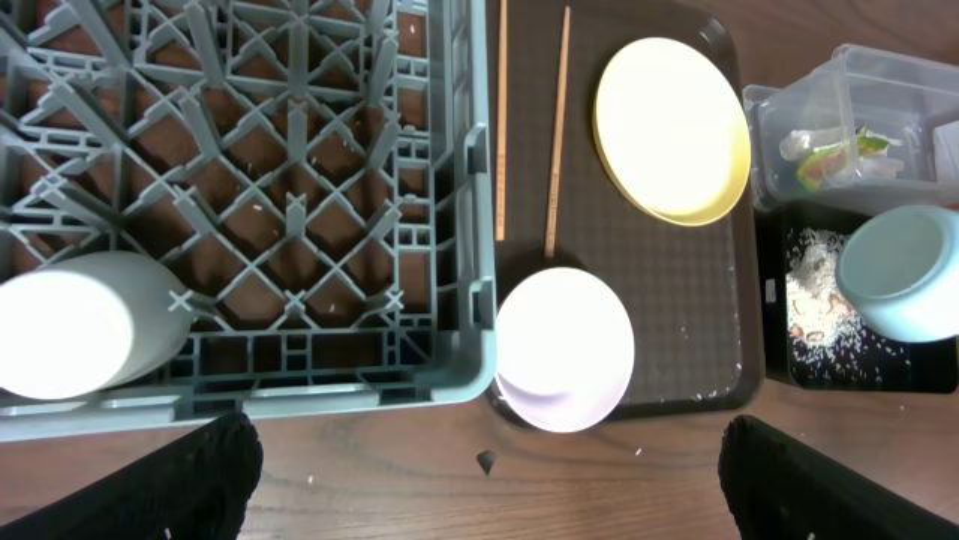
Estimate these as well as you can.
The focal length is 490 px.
Question: To push the dark brown serving tray located at (681, 272) off the nearer of the photo's left and right edges, which side of it do I poke, left or right?
A) right
B) left
Answer: B

Question: In a 1x2 grid whose cells are indexed by increasing x, which cell contains the dark brown serving tray located at (681, 272), column 0 or column 1?
A) column 1
B) column 0
Answer: A

